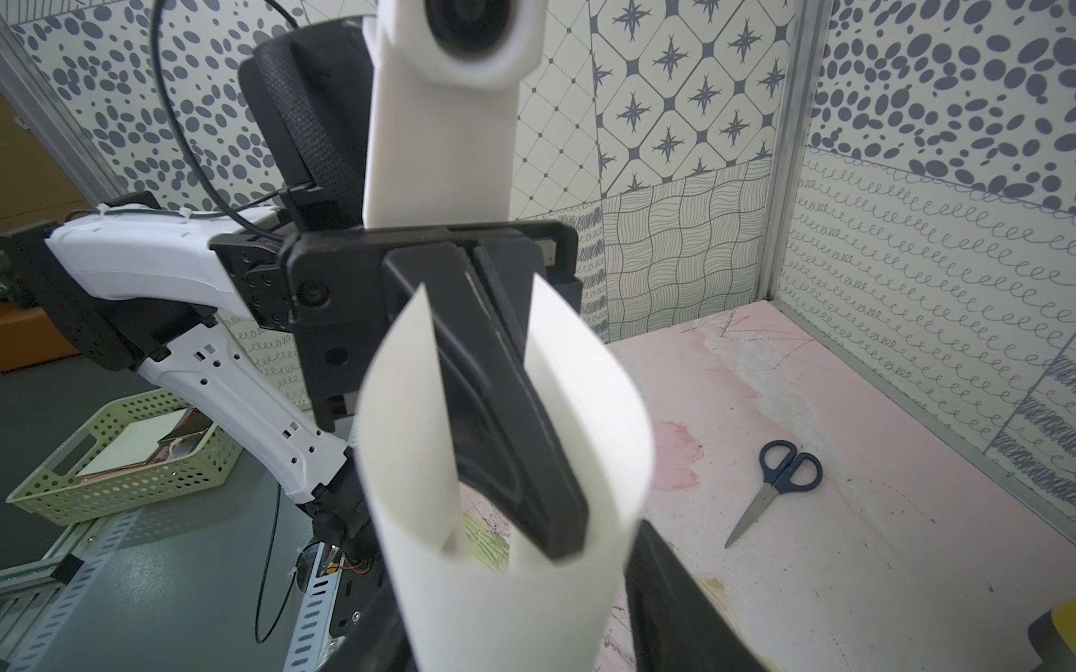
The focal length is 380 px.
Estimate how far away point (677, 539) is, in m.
0.45
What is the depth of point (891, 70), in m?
0.48
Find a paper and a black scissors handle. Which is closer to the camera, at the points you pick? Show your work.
Paper: at (132, 446), depth ≈ 69.0 cm
Black scissors handle: at (775, 474), depth ≈ 47.9 cm
Compare the depths: 47.9 < 69.0
Answer: black scissors handle
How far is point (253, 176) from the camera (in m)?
0.55
